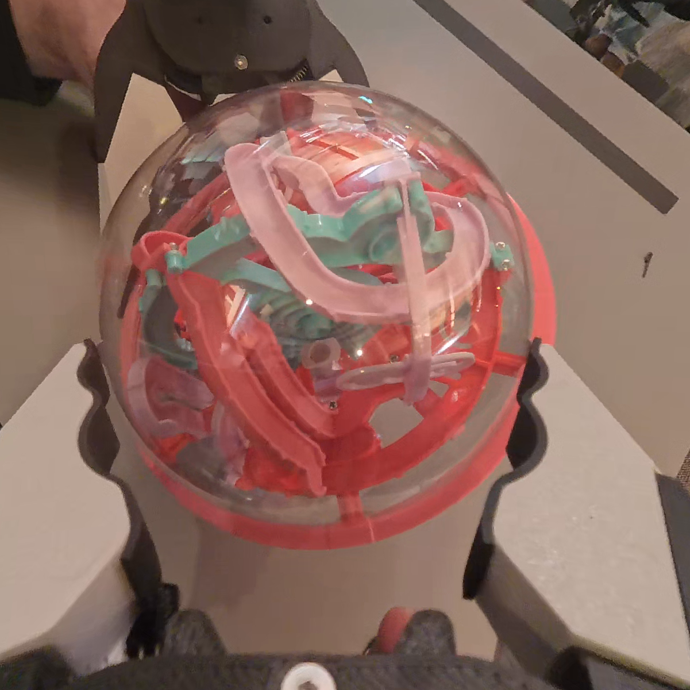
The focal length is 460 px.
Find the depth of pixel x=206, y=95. 8.3 inches
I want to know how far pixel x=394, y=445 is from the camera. 5.1 inches
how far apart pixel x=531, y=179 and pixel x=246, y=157 15.4 inches
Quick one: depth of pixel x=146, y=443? 5.3 inches
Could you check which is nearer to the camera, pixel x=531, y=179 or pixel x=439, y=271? pixel x=439, y=271
